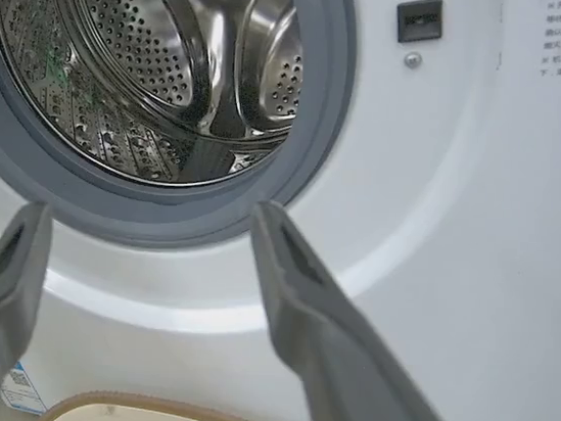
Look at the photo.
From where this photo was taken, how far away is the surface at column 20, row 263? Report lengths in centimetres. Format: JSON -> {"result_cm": 8.3}
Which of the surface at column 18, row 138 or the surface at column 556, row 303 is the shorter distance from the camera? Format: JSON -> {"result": "surface at column 556, row 303"}
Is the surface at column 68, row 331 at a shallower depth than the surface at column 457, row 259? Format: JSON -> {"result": false}
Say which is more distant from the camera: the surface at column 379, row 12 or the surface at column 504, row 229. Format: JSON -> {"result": "surface at column 504, row 229"}
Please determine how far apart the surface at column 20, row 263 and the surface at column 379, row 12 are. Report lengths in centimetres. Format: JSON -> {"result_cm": 26.6}
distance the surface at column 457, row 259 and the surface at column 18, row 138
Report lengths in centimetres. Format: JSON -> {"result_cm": 37.2}
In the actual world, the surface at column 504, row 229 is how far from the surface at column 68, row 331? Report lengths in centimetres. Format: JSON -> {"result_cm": 40.1}
